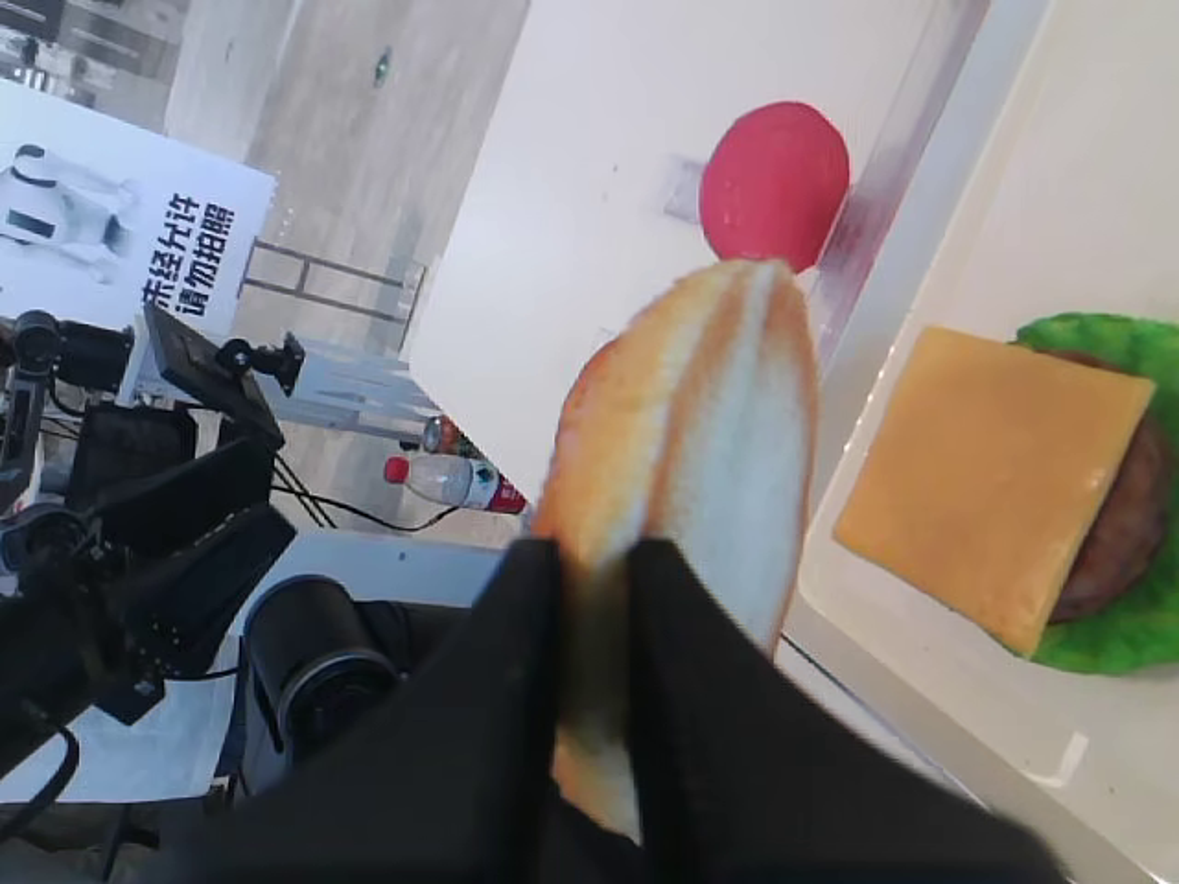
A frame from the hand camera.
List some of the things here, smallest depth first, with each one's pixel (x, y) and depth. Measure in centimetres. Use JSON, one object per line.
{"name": "brown meat patty", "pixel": [1128, 529], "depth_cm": 26.6}
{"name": "green lettuce leaf", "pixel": [1137, 630], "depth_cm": 27.8}
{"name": "orange cheese slice", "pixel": [982, 481], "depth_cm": 29.6}
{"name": "white tray", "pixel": [1071, 201], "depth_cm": 34.9}
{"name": "red round object", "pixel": [776, 183], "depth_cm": 39.4}
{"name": "red round object", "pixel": [396, 470], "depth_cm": 113.2}
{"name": "plastic bottle", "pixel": [441, 479], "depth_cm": 116.3}
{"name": "white sign", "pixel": [102, 218], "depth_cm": 248.6}

